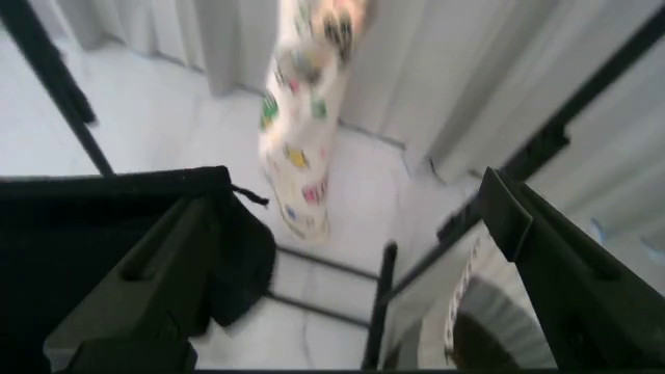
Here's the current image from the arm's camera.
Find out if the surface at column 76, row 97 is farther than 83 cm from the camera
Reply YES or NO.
NO.
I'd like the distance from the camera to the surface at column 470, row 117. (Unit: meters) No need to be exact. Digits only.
1.12
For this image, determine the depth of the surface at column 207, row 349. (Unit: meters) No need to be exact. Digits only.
0.86
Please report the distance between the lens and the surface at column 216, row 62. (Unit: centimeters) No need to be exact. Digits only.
123
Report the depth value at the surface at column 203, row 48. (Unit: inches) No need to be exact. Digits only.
46
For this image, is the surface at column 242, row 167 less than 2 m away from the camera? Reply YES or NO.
YES.
